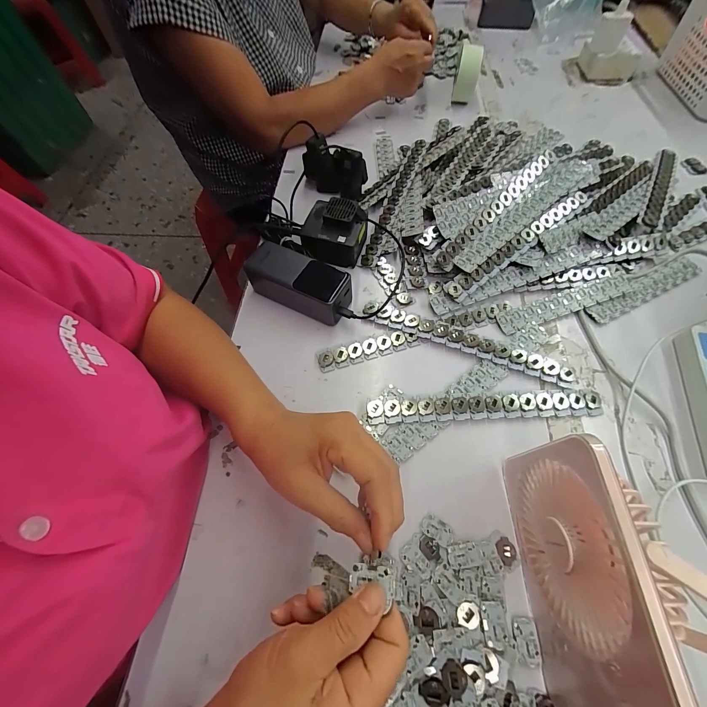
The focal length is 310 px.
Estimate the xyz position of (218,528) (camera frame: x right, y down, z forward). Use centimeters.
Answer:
(-12.9, 16.7, 29.7)

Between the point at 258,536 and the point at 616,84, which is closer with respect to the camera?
the point at 258,536

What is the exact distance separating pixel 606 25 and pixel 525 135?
0.310 metres

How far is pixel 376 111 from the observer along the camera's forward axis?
1.964 feet

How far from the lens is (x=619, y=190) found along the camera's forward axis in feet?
1.496

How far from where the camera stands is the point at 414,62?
21.35 inches

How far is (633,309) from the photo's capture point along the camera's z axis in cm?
39.1

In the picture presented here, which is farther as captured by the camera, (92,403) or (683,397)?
(683,397)

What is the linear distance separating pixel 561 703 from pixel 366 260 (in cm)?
46.1

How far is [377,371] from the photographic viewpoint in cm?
36.6

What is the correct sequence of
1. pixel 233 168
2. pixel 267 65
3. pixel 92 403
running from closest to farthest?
pixel 92 403 → pixel 267 65 → pixel 233 168

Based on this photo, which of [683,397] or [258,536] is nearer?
[258,536]

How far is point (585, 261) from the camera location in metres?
0.407

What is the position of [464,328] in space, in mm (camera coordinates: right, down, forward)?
(136, -30, 384)

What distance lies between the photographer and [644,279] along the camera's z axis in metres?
0.408

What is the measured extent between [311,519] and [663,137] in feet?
2.808

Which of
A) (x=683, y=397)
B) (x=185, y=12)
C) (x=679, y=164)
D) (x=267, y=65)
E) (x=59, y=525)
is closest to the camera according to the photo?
(x=59, y=525)

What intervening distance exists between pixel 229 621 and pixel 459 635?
18.9cm

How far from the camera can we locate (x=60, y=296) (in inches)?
8.54

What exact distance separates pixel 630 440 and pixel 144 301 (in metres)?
0.508

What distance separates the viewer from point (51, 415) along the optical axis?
0.555ft

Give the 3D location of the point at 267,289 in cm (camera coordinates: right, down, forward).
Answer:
(-11.3, -8.4, 41.0)

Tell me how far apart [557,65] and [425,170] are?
0.509m
